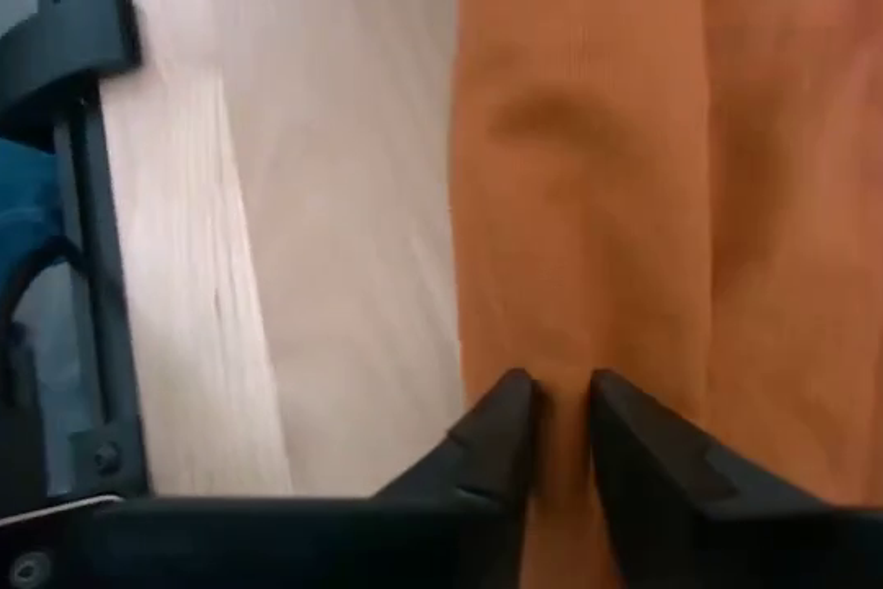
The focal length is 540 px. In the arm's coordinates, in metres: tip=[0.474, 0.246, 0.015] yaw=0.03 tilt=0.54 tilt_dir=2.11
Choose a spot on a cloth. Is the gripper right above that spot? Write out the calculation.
Cloth: at (743, 170)
Spot straight below the gripper: (564, 388)
Gap right in the picture ≈ 0.037 m
Gap up in the picture ≈ 0.048 m
Picture right, in the arm's axes = (cos(yaw), sin(yaw)) = (cos(0.03), sin(0.03)) = (1.000, 0.030)
Picture up, in the arm's axes = (-sin(yaw), cos(yaw)) = (-0.030, 1.000)
Move = gap right × picture right + gap up × picture up = 0.037 × (1.000, 0.030) + 0.048 × (-0.030, 1.000) = (0.036, 0.049) m
Target = tip + move = (0.474, 0.246) + (0.036, 0.049) = (0.510, 0.295) m
Length of the move = √(0.036² + 0.049²) = 0.061 m
Lined up (within 0.02 m)? 0.061 ≥ 0.02, so no
